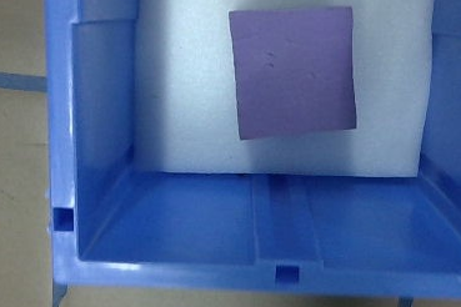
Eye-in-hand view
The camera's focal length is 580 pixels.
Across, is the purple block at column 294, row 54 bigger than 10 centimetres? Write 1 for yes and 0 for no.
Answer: 0
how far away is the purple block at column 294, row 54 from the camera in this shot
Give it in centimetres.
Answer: About 27.8 centimetres
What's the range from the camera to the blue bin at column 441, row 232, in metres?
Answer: About 0.285 metres
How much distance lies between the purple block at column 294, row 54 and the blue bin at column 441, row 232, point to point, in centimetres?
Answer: About 11.4 centimetres
